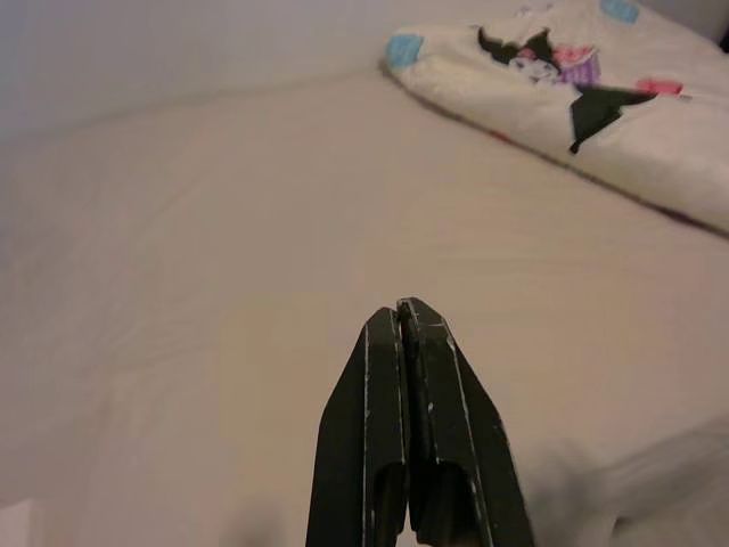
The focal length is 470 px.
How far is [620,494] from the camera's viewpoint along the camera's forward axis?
0.428 m

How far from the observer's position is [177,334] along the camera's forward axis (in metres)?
0.508

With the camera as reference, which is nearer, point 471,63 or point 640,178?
point 640,178

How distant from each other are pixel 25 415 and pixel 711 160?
2.984 feet

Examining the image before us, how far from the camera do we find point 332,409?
79mm

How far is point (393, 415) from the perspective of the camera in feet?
0.238

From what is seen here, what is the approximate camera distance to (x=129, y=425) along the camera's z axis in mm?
443

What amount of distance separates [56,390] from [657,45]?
1.239m

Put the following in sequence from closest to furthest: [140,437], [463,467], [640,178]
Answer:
[463,467], [140,437], [640,178]

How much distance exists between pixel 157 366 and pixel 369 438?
47.2cm

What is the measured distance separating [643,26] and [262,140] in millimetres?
903

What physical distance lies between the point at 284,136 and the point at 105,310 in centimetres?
41.6

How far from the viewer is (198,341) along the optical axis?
500 mm

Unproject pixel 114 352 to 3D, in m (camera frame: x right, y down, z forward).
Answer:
(-0.268, 0.084, 0.499)

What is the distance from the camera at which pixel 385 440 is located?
2.72 inches

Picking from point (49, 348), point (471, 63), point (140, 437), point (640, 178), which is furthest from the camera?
point (471, 63)

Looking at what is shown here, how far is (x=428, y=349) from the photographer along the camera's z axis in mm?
81

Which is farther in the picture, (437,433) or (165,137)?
(165,137)

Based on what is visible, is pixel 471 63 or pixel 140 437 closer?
pixel 140 437

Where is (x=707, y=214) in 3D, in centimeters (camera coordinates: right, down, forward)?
(49.5, -8.5, 67.8)

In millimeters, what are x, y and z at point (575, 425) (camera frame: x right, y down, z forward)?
(198, 144, 444)

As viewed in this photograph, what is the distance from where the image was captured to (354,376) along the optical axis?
82 mm

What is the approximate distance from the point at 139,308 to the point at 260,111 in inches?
18.48
